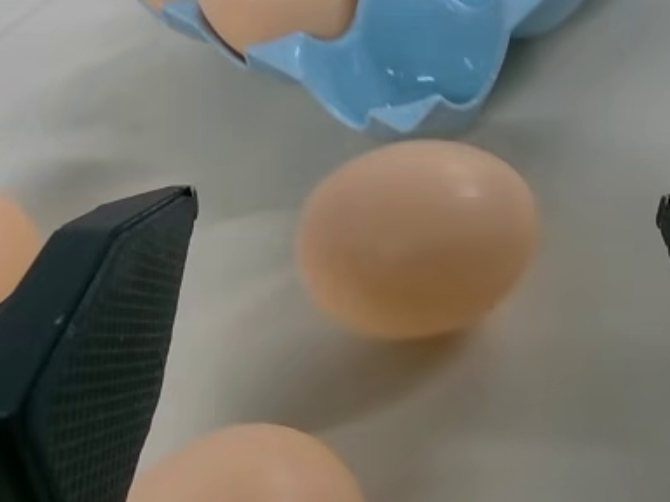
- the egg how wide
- approx. 0.047 metres
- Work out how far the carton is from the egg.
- approx. 0.077 metres
